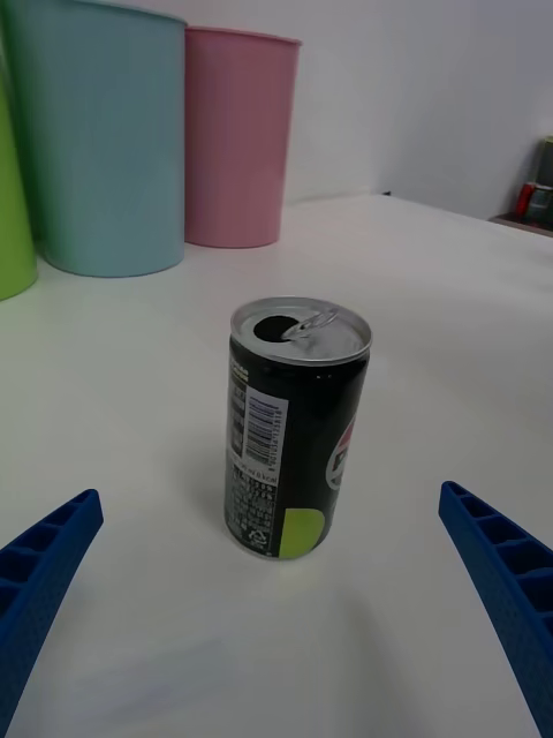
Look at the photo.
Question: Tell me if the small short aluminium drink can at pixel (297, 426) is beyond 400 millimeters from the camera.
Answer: No.

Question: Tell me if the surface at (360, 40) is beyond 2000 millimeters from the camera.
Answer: No.

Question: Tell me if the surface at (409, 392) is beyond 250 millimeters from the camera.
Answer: Yes.

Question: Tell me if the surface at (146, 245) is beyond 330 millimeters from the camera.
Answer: Yes.

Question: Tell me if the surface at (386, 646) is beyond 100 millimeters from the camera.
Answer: Yes.

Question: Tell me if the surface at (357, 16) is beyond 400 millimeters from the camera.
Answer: Yes.

